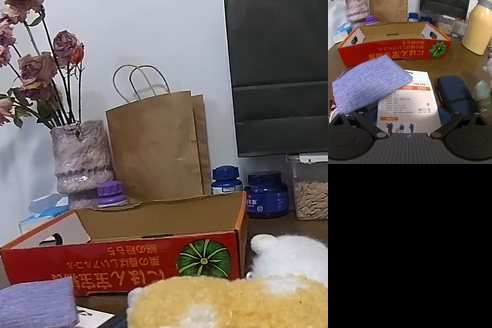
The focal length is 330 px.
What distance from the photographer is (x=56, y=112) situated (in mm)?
704

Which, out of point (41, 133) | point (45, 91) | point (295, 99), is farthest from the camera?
point (41, 133)

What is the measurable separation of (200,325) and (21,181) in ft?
3.09

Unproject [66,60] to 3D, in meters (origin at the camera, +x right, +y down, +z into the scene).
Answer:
(-0.196, -0.207, 0.617)

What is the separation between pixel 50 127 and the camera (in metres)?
0.73

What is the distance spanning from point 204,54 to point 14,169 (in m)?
0.62

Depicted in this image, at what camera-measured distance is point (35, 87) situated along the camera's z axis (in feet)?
2.01

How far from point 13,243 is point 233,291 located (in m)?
0.43

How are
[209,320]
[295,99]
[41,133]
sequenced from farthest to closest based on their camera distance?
[41,133] → [295,99] → [209,320]

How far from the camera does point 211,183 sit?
0.68 m

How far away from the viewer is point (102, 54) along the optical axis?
78.0cm

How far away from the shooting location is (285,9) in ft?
1.75

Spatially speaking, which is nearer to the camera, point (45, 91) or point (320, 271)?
point (320, 271)

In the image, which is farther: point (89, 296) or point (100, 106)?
point (100, 106)

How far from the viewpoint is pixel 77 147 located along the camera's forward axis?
0.69 meters

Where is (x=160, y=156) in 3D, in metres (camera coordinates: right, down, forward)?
(-0.007, -0.014, 0.669)

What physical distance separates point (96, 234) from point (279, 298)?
1.837ft

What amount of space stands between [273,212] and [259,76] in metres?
0.25

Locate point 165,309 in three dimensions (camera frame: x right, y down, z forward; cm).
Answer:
(-0.1, 4.4, 9.6)

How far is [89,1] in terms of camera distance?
780 millimetres

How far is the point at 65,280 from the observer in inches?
13.55

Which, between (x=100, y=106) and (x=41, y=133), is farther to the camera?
(x=41, y=133)

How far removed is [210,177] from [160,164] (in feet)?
0.34
